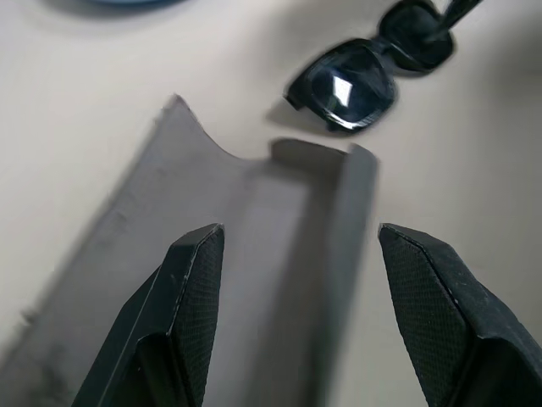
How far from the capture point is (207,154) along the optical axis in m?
0.20

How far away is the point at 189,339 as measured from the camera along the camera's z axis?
0.222ft

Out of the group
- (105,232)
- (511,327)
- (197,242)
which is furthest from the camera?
(105,232)

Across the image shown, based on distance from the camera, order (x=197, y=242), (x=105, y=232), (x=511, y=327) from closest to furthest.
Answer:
(x=511, y=327)
(x=197, y=242)
(x=105, y=232)

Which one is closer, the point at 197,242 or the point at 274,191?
the point at 197,242

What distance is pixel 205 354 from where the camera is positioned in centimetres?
7.7

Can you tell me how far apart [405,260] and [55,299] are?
0.15 metres

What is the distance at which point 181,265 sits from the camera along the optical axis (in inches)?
2.84

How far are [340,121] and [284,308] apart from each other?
0.367ft

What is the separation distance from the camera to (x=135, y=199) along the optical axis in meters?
0.18

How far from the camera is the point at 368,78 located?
204mm

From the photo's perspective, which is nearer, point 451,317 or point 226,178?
point 451,317

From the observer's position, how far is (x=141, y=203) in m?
0.18

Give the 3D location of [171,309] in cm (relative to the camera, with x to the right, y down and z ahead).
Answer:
(-1.9, 2.0, 6.3)

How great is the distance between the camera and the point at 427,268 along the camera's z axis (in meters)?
0.07

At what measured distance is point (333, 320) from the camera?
13.4 cm

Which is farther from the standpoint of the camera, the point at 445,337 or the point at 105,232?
the point at 105,232

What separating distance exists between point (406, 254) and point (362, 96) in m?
0.14

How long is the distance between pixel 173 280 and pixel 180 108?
0.17 meters

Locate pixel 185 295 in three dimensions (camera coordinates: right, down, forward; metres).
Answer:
(-0.017, 0.018, 0.067)

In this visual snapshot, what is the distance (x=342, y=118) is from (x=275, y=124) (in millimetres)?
41

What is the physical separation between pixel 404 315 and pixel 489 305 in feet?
0.09

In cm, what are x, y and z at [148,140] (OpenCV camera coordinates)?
(-7.5, -4.0, 20.5)
